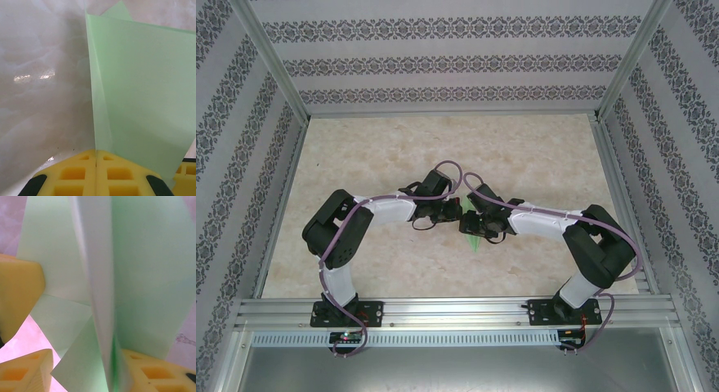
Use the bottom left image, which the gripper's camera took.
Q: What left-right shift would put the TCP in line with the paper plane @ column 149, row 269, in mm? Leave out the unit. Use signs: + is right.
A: 35
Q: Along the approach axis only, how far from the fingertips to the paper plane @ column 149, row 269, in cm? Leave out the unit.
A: 1.5
